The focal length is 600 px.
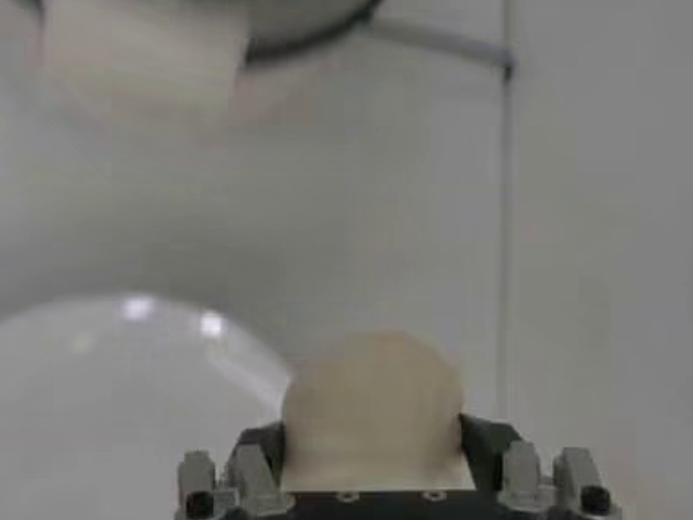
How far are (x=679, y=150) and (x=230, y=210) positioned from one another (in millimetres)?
320

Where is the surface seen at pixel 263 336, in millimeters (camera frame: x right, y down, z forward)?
(-64, 59, 460)

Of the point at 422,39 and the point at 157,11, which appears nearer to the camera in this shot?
the point at 157,11

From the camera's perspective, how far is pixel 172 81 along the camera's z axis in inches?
10.45

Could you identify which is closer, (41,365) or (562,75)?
(41,365)

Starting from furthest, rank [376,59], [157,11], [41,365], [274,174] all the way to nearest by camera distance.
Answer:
[376,59] > [274,174] > [41,365] > [157,11]

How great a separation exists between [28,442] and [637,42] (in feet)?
1.677

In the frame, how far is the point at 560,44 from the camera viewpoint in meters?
0.526

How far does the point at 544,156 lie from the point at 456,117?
8.6 cm

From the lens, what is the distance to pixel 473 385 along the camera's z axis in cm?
52.6

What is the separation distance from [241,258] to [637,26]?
0.342 m

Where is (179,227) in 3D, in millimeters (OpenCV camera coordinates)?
(-123, -24, 446)

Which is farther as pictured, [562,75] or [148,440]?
[562,75]

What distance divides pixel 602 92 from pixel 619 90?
0.054 ft

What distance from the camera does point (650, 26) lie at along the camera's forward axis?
443mm

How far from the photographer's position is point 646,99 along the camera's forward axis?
1.429 feet

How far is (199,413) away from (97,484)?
81mm

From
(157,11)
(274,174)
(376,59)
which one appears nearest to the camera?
(157,11)

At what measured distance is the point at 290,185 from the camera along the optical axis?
1.591 feet

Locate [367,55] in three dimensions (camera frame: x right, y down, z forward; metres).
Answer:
(0.018, -0.174, 0.527)

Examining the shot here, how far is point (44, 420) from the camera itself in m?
0.390

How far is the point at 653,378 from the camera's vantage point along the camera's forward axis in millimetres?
396

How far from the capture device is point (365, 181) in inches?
20.11
